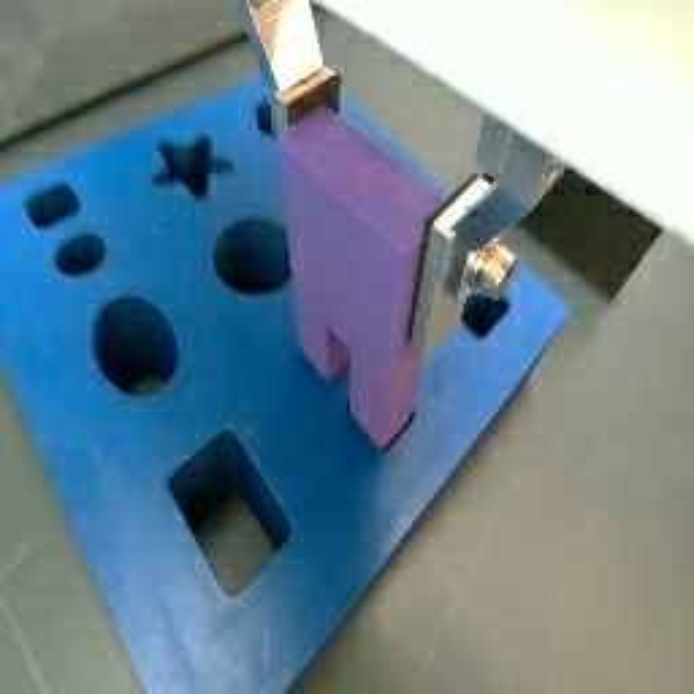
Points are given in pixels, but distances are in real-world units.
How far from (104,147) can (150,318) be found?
3.74 inches

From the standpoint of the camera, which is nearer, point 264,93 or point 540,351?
point 540,351

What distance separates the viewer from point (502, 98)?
0.07 metres

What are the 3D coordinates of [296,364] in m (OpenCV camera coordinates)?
(-0.019, 0.005, 0.188)

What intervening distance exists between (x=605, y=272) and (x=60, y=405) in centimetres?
33.3

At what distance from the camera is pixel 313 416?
178 millimetres

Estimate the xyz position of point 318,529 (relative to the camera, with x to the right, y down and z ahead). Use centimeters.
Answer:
(-0.8, 5.0, 15.6)

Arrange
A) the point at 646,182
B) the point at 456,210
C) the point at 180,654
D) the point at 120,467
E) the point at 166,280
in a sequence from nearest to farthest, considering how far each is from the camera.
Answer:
1. the point at 646,182
2. the point at 456,210
3. the point at 180,654
4. the point at 120,467
5. the point at 166,280

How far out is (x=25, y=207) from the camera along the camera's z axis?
213 mm

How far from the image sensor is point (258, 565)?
195 millimetres

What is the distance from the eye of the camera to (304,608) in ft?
0.47

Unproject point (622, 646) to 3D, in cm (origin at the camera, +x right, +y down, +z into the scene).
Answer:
(13.3, 10.5, 19.8)

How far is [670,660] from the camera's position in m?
0.20

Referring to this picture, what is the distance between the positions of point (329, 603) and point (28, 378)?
13.7 cm

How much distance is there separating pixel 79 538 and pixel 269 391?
0.256ft

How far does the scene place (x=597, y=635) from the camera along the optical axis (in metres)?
0.20

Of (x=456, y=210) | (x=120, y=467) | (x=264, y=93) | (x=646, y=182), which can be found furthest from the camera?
(x=264, y=93)

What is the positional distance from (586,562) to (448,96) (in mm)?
336

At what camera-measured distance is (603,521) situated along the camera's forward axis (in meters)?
0.23

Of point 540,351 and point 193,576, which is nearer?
point 193,576

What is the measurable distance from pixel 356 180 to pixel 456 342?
10.3 cm

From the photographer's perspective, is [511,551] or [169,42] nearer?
[511,551]

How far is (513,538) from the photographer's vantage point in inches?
8.50
